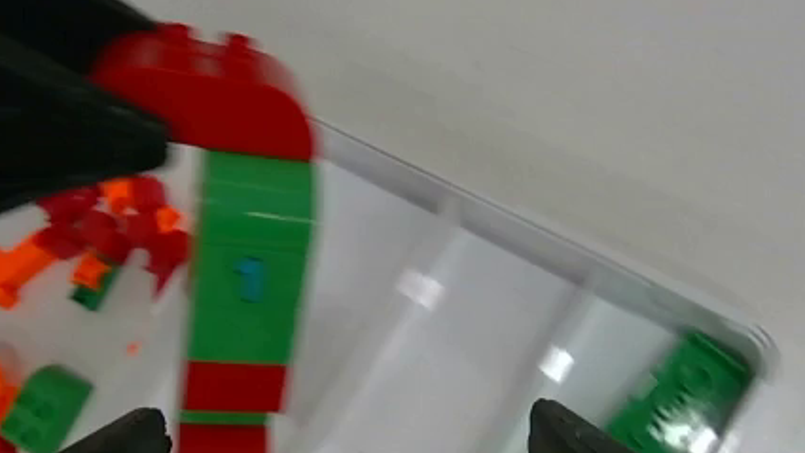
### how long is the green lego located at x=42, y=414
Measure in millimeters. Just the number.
49

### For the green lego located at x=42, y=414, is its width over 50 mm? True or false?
false

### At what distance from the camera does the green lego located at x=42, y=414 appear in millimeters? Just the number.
420

